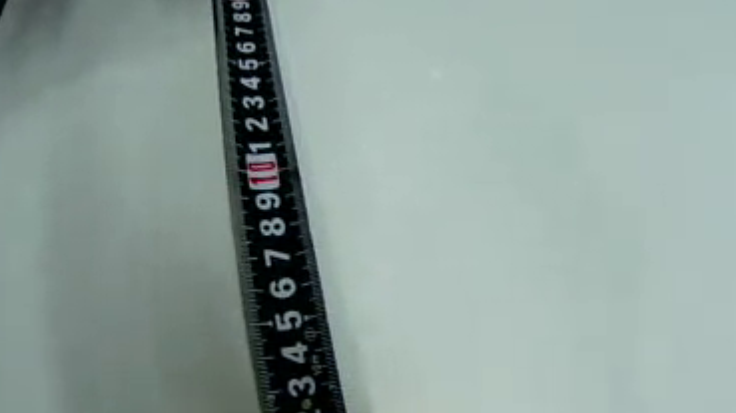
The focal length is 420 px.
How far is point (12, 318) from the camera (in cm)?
14.4
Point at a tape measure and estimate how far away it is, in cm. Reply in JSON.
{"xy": [292, 350], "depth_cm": 12.2}
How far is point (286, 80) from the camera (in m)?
0.162
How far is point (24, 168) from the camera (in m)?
0.160
